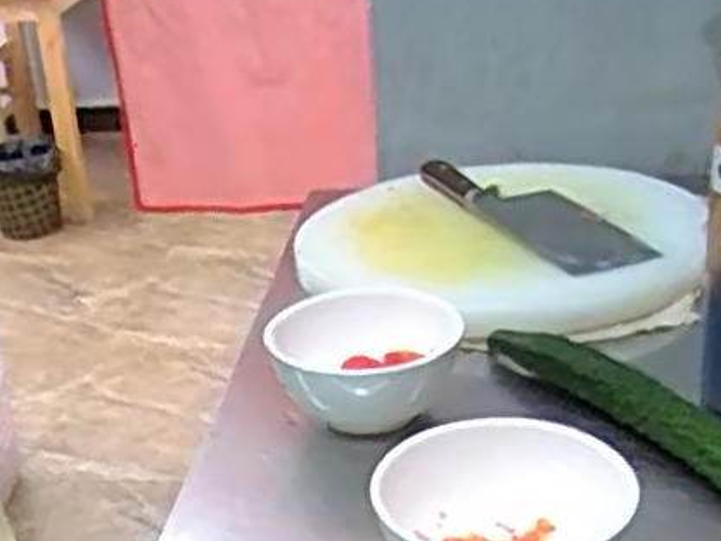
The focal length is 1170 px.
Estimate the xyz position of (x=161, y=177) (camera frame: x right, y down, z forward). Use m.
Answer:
(-0.286, -0.134, 1.674)

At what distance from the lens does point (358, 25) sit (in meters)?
1.392

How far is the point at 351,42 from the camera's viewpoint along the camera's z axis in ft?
4.602

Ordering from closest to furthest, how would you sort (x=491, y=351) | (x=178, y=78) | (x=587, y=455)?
(x=587, y=455), (x=491, y=351), (x=178, y=78)

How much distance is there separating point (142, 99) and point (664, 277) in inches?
32.93

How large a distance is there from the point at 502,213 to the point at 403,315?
1.159ft

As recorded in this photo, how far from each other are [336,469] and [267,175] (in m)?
0.702

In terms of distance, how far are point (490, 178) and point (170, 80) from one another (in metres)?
0.494

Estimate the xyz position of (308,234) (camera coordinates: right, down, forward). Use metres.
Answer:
(-0.051, -0.035, 1.135)

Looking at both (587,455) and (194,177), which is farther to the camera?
(194,177)

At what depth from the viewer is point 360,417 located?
80.8 centimetres

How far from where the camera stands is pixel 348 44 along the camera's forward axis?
1.405 meters

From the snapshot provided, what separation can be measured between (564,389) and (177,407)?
2.085 meters

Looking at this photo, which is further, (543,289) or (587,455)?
(543,289)

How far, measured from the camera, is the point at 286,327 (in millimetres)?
818

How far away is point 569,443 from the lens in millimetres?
665

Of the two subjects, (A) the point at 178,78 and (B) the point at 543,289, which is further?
(A) the point at 178,78

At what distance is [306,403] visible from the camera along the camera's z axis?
824 mm

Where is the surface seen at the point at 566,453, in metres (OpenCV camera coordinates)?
(0.114, 0.102, 0.661)

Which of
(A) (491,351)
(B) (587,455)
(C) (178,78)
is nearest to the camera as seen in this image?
(B) (587,455)

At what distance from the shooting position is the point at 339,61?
55.70 inches

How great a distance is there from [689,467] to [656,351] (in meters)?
0.227

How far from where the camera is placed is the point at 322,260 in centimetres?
106.4
